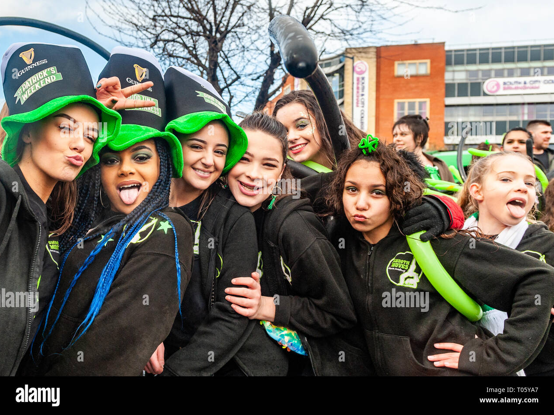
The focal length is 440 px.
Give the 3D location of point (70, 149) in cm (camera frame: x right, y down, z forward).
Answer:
(-77, -22, 164)

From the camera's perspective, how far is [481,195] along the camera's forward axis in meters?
2.57

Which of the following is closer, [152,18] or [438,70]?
[152,18]

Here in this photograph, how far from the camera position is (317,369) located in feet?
6.56

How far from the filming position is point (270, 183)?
212 cm

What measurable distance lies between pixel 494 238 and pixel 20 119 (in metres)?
2.30

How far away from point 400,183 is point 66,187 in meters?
1.47

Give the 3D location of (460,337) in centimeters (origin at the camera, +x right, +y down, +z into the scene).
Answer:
(82, 58, 195)

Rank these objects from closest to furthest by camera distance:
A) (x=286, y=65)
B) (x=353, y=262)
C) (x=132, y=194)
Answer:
(x=286, y=65)
(x=132, y=194)
(x=353, y=262)

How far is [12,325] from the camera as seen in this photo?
1.51 metres

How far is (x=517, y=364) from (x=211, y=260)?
1.36 metres

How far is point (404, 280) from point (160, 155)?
1.23 m

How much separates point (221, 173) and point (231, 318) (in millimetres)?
694

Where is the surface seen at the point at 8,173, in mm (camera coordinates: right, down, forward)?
(-931, -117, 1516)

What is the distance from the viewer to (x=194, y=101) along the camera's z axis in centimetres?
202

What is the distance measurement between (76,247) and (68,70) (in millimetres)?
696

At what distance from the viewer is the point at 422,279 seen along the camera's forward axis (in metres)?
2.00

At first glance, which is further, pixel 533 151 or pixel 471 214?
pixel 533 151

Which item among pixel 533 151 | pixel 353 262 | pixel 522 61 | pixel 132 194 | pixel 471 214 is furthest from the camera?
pixel 522 61

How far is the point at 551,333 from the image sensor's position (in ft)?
7.17

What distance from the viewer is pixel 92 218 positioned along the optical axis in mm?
1854

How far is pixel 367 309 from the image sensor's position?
6.74 ft
